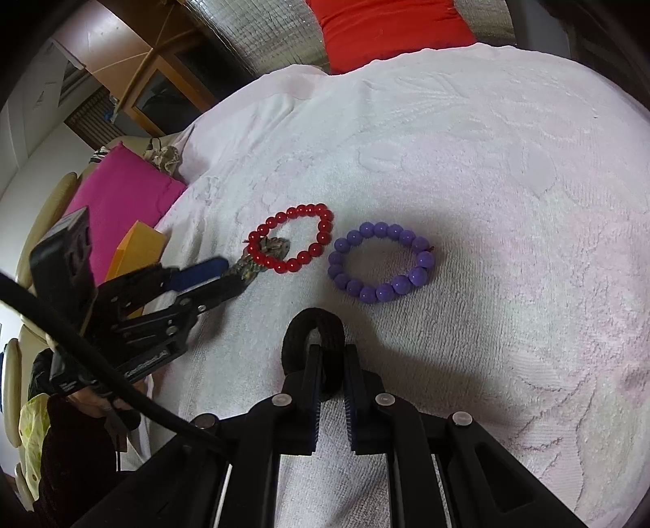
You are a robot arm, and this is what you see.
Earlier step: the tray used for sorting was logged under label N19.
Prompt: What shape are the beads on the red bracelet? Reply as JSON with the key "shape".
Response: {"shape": "round"}

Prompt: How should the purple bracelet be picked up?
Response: Grip it gently by a few beads and lift slowly so the string isn't overstretched.

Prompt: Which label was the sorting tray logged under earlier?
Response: Label N19

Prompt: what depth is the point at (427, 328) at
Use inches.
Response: 4.4 in or so.

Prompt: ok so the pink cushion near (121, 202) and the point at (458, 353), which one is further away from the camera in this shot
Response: I think the pink cushion near (121, 202).

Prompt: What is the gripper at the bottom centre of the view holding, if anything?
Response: It is holding a black loop or ring between its jaws.

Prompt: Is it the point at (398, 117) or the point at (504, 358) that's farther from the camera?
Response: The point at (398, 117) is more distant.

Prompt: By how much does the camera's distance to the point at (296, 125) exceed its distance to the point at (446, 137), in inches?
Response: About 6.2 in further away.

